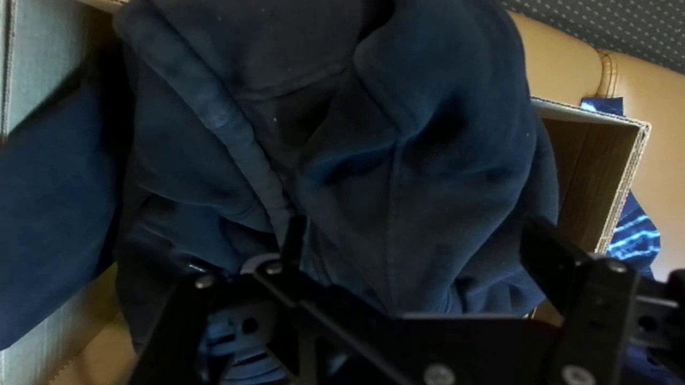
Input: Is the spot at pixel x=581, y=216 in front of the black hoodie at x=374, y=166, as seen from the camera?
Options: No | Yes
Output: No
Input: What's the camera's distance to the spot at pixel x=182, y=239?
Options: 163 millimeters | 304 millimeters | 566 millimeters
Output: 304 millimeters
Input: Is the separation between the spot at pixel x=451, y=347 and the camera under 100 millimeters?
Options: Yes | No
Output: Yes
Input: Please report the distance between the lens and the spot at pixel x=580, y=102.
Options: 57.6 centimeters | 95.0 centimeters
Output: 57.6 centimeters
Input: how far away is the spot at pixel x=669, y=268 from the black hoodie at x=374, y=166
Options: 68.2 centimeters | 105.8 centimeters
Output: 68.2 centimeters
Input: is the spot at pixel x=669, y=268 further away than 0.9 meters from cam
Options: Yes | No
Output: No
